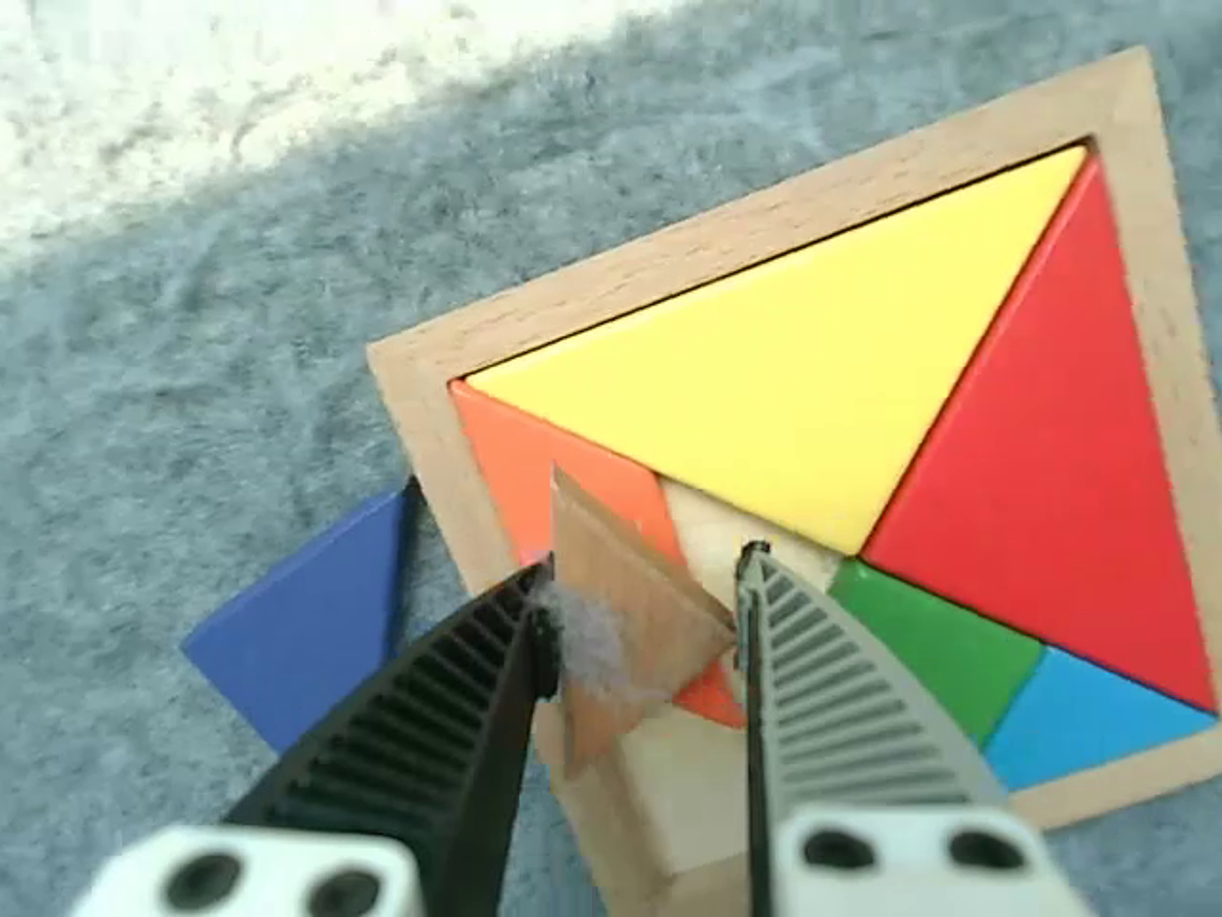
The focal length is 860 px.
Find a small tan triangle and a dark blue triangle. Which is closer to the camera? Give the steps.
Small tan triangle: at (619, 619), depth ≈ 11.8 cm
Dark blue triangle: at (306, 619), depth ≈ 14.0 cm
Depths: 11.8 < 14.0
Closer to the camera: small tan triangle
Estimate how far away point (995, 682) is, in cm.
14.2
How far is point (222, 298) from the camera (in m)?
0.137
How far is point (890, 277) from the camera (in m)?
0.128
